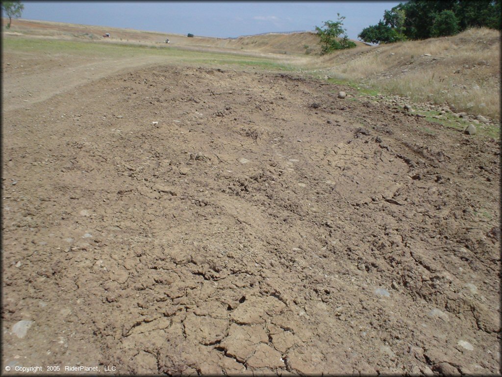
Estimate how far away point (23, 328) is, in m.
2.20
